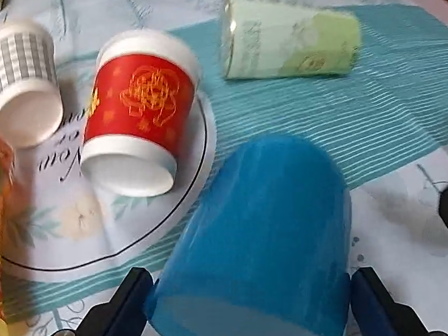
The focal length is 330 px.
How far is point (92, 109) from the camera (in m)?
0.159
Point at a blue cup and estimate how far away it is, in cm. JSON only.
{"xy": [253, 288], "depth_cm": 8.9}
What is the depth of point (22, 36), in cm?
18.3
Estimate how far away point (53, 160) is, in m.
0.196
